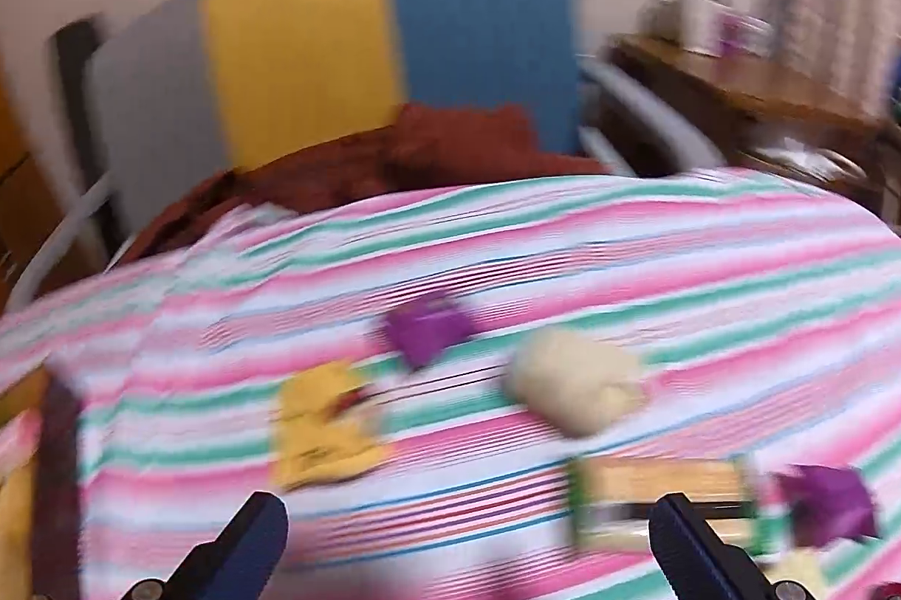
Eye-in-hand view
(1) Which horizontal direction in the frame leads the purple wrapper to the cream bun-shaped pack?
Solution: right
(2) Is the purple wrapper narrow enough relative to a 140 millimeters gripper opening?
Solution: yes
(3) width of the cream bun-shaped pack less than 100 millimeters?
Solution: yes
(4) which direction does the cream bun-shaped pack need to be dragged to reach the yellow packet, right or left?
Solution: left
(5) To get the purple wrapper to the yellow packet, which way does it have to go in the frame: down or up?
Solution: down
